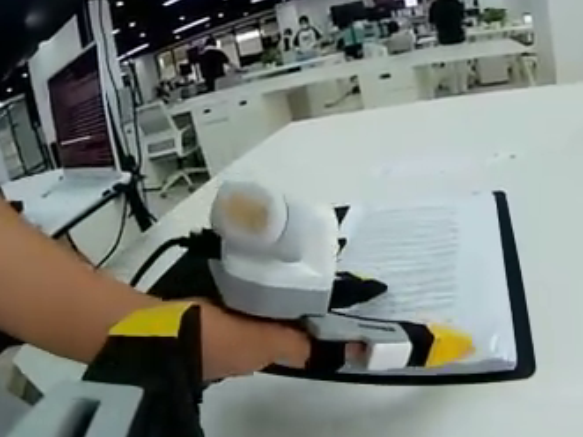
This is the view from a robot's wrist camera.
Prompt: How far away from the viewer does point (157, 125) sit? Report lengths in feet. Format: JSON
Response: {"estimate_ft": 11.0}

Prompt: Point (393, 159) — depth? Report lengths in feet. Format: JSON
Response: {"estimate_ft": 2.3}

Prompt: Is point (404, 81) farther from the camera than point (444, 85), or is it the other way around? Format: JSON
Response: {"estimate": "point (444, 85)"}

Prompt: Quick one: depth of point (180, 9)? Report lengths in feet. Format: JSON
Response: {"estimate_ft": 17.4}

